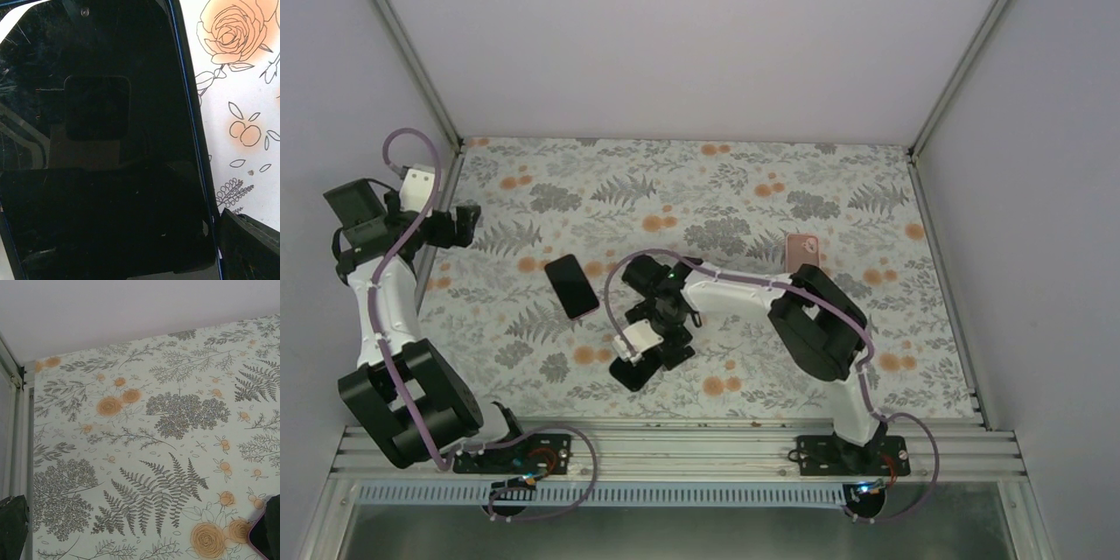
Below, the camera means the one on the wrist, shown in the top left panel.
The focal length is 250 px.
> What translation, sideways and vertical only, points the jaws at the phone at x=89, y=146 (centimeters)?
left 0.7cm; up 3.1cm
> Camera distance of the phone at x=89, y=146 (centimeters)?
9.2cm
